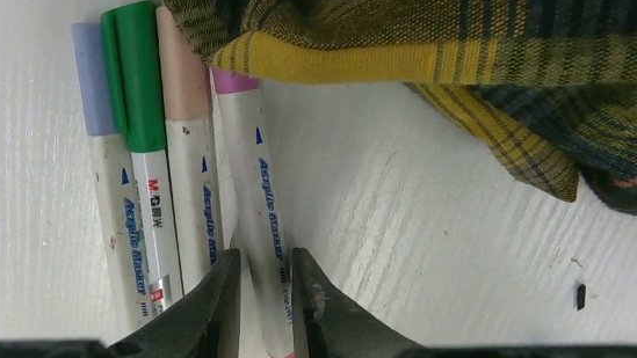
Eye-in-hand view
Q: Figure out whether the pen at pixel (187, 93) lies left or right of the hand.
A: Going by the photo, left.
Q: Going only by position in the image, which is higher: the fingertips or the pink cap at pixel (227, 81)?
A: In the image, the pink cap at pixel (227, 81) appears higher than the fingertips.
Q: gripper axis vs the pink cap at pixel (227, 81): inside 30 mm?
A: No.
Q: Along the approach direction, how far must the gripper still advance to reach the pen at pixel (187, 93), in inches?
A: Something like 0.9 in.
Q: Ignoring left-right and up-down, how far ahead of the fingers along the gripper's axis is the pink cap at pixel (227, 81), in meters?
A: I'd say 0.024 m.
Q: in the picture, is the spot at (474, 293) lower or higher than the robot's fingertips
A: The spot at (474, 293) is lower in the picture.
